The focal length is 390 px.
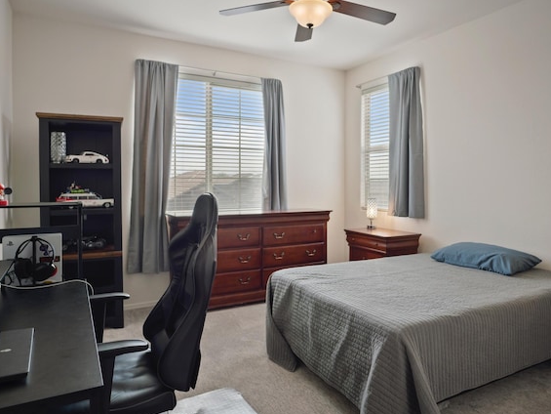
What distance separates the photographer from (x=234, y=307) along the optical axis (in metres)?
4.00

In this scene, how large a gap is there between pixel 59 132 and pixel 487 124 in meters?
3.86

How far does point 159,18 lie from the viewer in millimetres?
3590

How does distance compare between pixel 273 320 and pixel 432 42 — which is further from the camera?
pixel 432 42

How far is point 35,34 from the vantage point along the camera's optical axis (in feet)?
11.9

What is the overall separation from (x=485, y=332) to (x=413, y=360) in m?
0.60

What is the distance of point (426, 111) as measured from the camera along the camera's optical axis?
4.05m

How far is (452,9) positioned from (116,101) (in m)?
3.23

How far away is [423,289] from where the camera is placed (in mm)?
2488

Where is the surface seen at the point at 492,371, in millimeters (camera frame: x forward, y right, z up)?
(2118, 1230, -929)

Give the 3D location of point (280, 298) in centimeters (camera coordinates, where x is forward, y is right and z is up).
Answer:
(274, 4, -65)

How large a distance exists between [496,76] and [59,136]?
12.7 ft

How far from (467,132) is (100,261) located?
375 centimetres

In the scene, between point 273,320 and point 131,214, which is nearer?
point 273,320

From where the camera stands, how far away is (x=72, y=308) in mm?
1574

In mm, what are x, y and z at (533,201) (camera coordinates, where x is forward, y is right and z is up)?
(3103, 2125, 44)

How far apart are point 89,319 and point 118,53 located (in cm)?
329

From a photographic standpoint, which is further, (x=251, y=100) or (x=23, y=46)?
(x=251, y=100)

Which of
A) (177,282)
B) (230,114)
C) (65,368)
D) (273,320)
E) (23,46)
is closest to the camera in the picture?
(65,368)

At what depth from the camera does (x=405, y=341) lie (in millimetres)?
1799

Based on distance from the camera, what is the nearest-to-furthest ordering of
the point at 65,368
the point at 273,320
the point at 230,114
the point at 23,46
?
the point at 65,368 → the point at 273,320 → the point at 23,46 → the point at 230,114

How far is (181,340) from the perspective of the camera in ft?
4.92

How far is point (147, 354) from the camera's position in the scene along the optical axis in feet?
5.99
